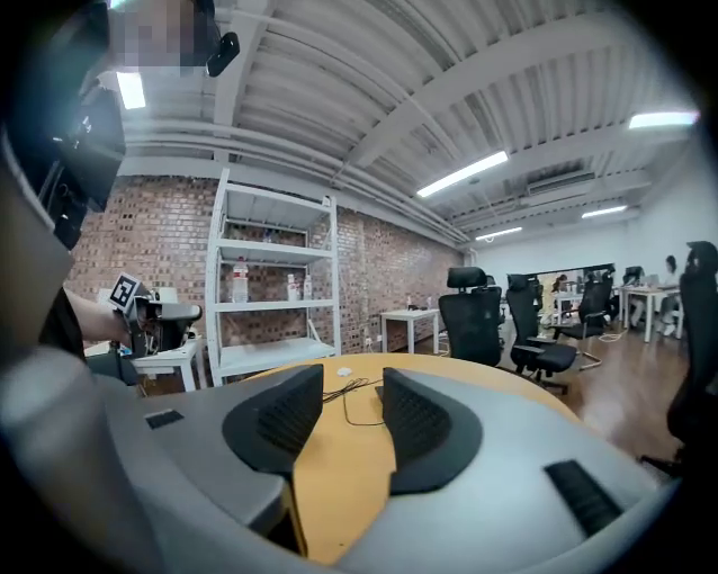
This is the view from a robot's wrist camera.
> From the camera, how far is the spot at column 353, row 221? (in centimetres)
237.5 centimetres
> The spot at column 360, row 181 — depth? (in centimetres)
208.3 centimetres
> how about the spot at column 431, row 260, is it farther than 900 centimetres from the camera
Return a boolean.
false
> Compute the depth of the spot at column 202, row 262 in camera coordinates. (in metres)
1.255 metres
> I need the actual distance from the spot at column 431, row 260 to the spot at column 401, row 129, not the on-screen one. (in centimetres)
280.3 centimetres
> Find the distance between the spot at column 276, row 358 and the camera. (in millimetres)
1102 millimetres
